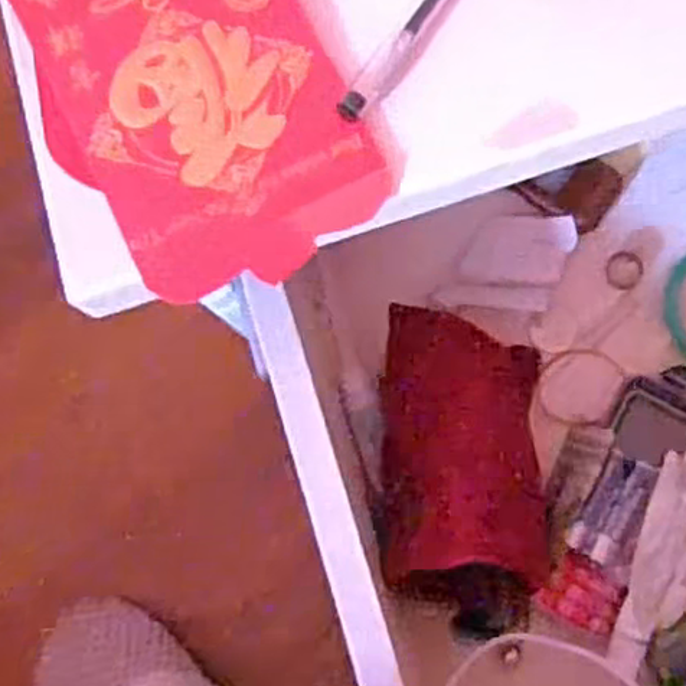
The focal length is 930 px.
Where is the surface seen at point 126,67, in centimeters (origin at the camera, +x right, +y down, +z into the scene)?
(-7.0, -9.2, 31.7)

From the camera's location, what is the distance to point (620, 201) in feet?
1.45

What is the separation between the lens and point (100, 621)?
73.1cm

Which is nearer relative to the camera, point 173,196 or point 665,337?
point 173,196

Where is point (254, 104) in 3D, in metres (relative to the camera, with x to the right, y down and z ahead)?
(-0.028, -0.080, 0.312)

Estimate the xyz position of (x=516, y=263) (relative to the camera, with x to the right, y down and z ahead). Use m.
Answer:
(0.085, -0.039, 0.443)

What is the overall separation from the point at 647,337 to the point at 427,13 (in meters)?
0.20

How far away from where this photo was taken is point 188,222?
0.30 m

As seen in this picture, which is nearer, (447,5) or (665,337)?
(447,5)

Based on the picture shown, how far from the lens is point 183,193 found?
1.012ft

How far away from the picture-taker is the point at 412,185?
301 millimetres

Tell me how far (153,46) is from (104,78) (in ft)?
0.06

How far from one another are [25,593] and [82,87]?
0.50m

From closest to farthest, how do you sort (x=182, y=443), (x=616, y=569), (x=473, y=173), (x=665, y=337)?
(x=473, y=173) → (x=616, y=569) → (x=665, y=337) → (x=182, y=443)

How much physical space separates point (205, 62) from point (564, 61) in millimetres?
121

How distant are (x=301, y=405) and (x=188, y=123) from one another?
115 millimetres

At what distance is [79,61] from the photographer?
31.8cm

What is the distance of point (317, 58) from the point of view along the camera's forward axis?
308 mm

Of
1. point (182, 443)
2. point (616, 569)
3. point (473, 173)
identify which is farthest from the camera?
point (182, 443)

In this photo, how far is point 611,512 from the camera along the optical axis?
1.276 ft

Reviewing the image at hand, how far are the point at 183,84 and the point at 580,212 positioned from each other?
0.21m

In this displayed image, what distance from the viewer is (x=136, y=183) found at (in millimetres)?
312

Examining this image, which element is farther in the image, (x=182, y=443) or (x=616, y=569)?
(x=182, y=443)
